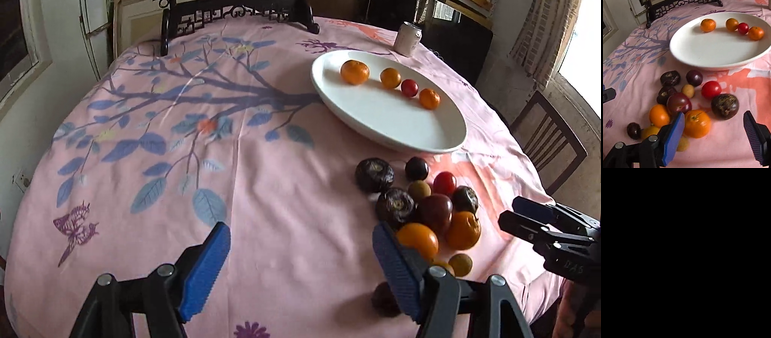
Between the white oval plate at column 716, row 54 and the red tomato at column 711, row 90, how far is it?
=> 105 mm or so.
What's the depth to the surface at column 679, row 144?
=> 156 mm.
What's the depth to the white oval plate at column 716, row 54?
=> It's about 262 mm away.
